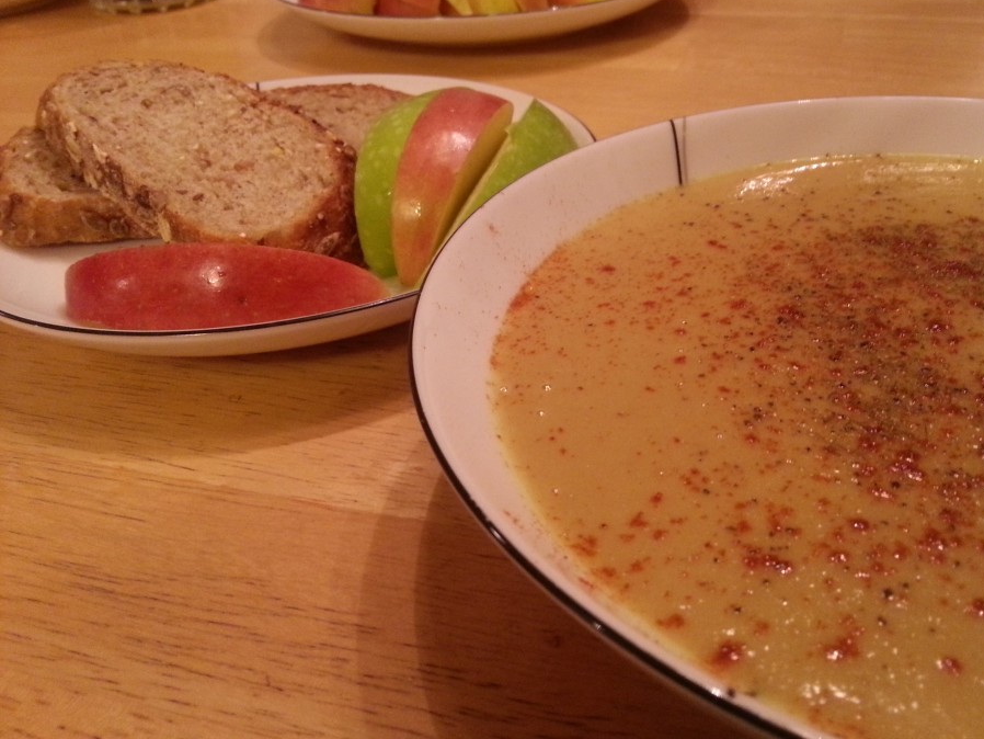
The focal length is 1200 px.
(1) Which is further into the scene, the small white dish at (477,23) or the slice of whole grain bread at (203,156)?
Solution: small white dish
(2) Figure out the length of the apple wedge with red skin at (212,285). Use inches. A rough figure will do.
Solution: 3
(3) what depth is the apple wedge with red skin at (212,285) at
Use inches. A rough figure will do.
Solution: 11
